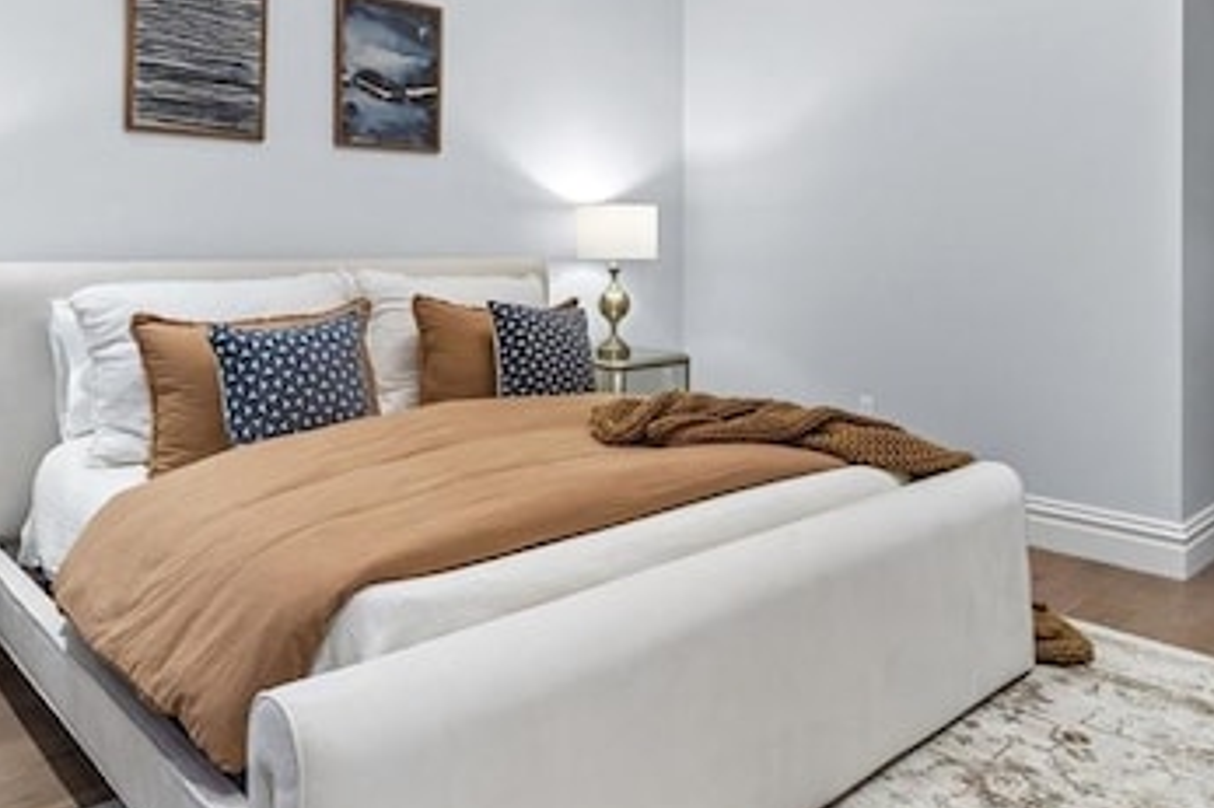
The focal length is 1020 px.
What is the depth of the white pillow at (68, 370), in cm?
286.9
